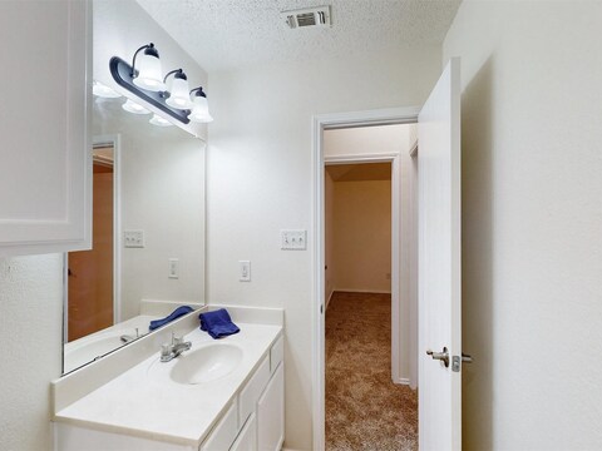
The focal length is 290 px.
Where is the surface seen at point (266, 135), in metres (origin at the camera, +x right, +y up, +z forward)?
(-0.22, 0.54, 1.75)

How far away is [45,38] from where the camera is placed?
0.60m

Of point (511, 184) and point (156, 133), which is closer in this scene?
point (511, 184)

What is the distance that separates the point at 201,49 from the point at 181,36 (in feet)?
0.42

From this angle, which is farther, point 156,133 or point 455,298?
point 156,133

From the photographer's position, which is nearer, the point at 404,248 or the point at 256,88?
the point at 256,88

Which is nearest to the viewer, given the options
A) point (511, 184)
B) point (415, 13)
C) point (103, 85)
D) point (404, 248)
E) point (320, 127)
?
point (511, 184)

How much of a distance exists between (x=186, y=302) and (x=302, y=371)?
2.60 feet

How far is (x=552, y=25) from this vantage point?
710mm

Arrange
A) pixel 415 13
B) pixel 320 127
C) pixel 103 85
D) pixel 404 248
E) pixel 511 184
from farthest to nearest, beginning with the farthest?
1. pixel 404 248
2. pixel 320 127
3. pixel 415 13
4. pixel 103 85
5. pixel 511 184

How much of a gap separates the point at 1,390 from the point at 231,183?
1.31 meters

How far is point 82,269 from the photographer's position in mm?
1029

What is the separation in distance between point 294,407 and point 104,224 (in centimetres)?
145

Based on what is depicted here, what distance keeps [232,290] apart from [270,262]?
30 cm

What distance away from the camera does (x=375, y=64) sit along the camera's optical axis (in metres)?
1.66

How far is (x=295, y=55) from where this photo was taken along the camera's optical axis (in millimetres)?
1669

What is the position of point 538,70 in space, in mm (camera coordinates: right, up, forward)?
(599, 393, 769)

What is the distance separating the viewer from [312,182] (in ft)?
5.55

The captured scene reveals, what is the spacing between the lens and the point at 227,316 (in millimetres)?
1698

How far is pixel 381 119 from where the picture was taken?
1654 millimetres

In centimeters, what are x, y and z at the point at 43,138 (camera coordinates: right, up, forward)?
(-55, 19, 59)

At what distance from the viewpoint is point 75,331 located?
996mm

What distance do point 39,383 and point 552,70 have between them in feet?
5.43
